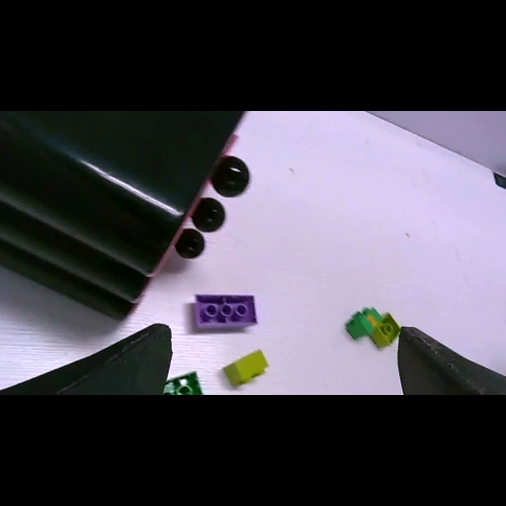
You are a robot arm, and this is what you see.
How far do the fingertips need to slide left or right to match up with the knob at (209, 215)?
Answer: Compared with the fingertips, the knob at (209, 215) sits off to the side by 7.0 cm to the left.
